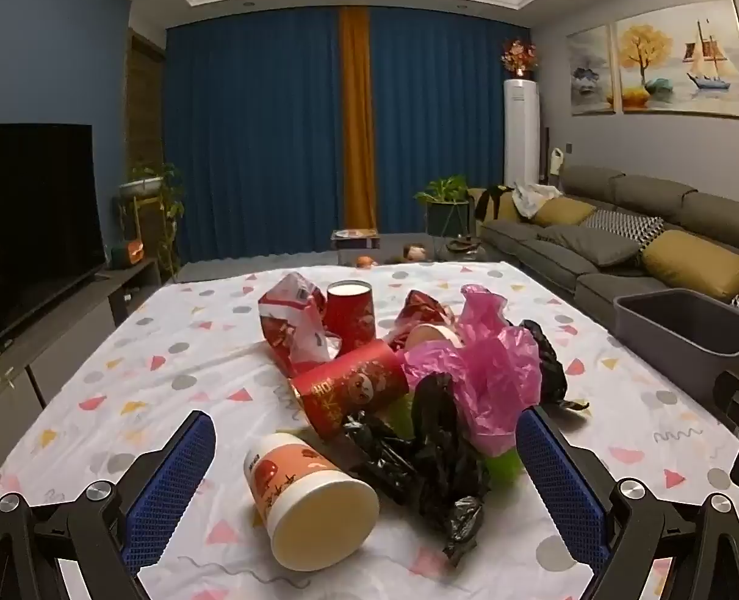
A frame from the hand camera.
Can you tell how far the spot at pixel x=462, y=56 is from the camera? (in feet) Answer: Around 9.8 feet.
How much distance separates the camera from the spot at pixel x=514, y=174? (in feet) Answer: It's 10.6 feet away.
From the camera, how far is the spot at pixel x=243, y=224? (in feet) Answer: 10.8 feet.
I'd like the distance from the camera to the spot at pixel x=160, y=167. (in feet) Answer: Estimated at 6.8 feet.
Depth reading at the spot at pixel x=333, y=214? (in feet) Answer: Somewhere near 11.1 feet.
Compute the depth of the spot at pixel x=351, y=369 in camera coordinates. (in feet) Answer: That's 0.9 feet.
